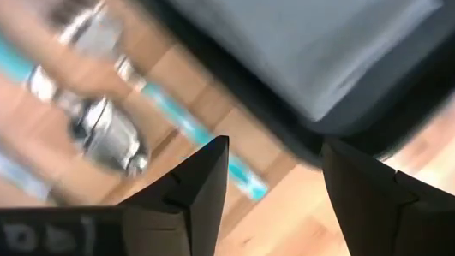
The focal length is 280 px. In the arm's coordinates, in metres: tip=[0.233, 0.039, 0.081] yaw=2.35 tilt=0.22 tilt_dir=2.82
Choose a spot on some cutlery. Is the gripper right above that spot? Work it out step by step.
Cutlery: pixel (103, 123)
Where the gripper would land: (247, 103)
Error right in the image ≈ -0.094 m
Error up in the image ≈ -0.013 m
Image right, in the arm's axes = (cos(yaw), sin(yaw)) = (cos(2.35), sin(2.35)) = (-0.703, 0.711)
Image up, in the arm's axes = (-sin(yaw), cos(yaw)) = (-0.711, -0.703)
Move = error right × image right + error up × image up = -0.094 × (-0.703, 0.711) + (-0.013) × (-0.711, -0.703) = (0.075, -0.058) m
Goal = tip + move = (0.233, 0.039) + (0.075, -0.058) = (0.308, -0.019) m
Length of the move = √(0.075² + (-0.058)²) = 0.095 m
Lined up (within 0.02 m)? 0.095 ≥ 0.02, so no
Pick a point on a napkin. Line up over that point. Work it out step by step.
Napkin: pixel (324, 20)
Where the gripper would land: (247, 103)
Error right in the image ≈ 0.054 m
Error up in the image ≈ 0.055 m
Image right, in the arm's axes = (cos(yaw), sin(yaw)) = (cos(2.35), sin(2.35)) = (-0.703, 0.711)
Image up, in the arm's axes = (-sin(yaw), cos(yaw)) = (-0.711, -0.703)
Move = error right × image right + error up × image up = 0.054 × (-0.703, 0.711) + 0.055 × (-0.711, -0.703) = (-0.077, 0.000) m
Goal = tip + move = (0.233, 0.039) + (-0.077, 0.000) = (0.156, 0.039) m
Length of the move = √((-0.077)² + 0.000²) = 0.077 m
Lined up to begin with (within 0.02 m)? 0.077 ≥ 0.02, so no
